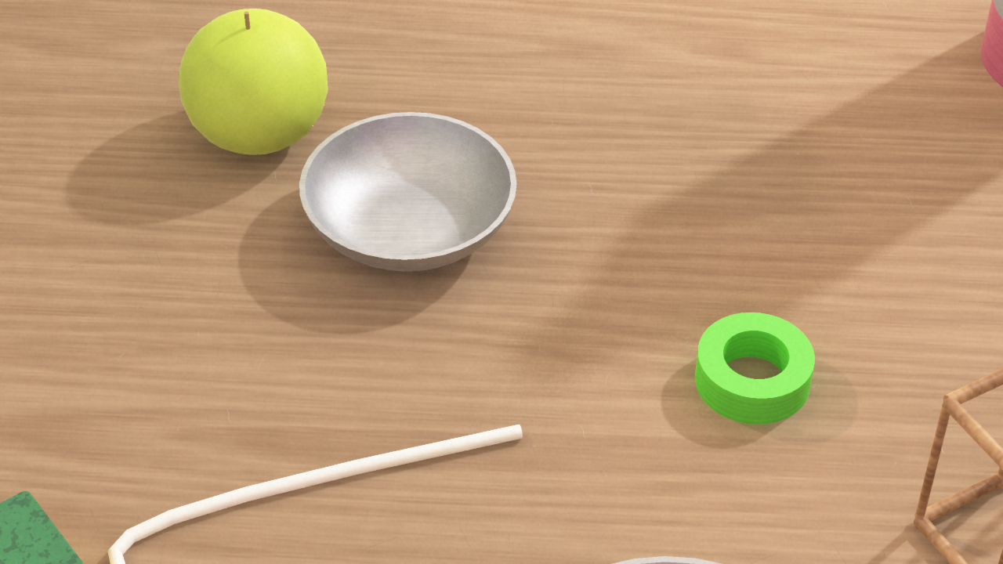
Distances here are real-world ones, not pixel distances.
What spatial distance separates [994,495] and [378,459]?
28.8cm

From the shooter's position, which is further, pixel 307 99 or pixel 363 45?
pixel 363 45

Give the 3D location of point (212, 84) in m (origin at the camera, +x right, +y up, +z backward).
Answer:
(-0.150, 0.103, -1.060)

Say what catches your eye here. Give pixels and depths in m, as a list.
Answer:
- bowl [407, 190]: 1.084 m

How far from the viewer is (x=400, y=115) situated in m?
1.087

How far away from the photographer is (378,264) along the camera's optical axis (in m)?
1.018

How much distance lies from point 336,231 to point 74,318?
0.140m

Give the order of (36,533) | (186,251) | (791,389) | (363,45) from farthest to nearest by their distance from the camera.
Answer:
(363,45) → (186,251) → (791,389) → (36,533)

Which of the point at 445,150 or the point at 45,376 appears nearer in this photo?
the point at 45,376

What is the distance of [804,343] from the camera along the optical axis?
988 mm

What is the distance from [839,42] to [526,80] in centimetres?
18.5

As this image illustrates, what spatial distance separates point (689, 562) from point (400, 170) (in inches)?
12.47

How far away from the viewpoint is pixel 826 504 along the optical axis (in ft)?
3.091

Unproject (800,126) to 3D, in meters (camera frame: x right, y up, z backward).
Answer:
(0.166, 0.086, -1.129)

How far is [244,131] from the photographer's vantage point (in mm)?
1068

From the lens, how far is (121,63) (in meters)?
1.163

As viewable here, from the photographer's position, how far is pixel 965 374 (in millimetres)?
1000

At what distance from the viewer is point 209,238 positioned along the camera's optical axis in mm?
1063
